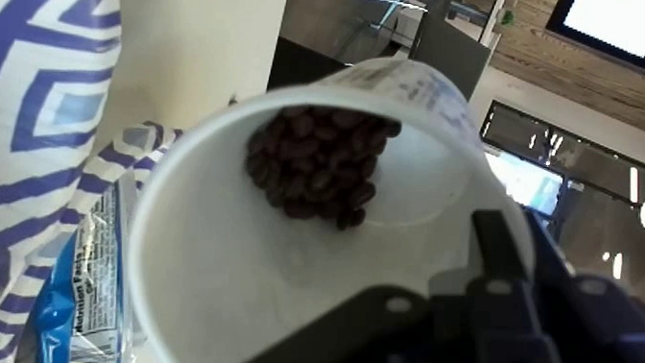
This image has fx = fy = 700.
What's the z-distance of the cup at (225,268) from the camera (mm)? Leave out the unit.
184
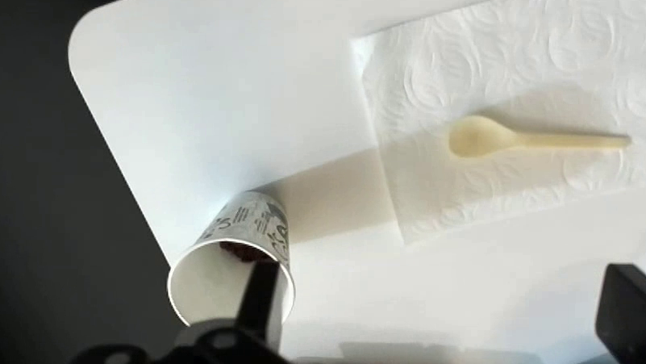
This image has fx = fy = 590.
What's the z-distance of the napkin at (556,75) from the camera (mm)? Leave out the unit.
462
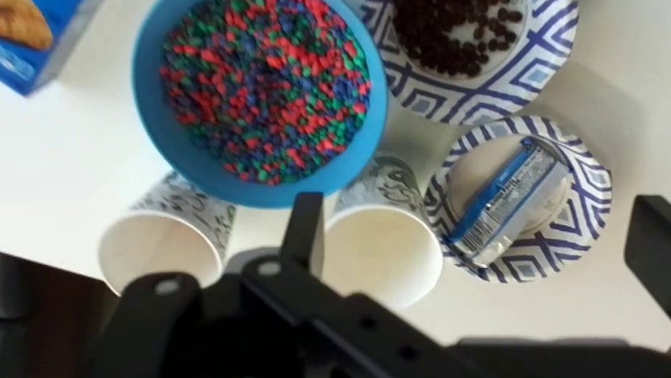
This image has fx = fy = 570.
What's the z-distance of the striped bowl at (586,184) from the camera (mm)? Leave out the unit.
445
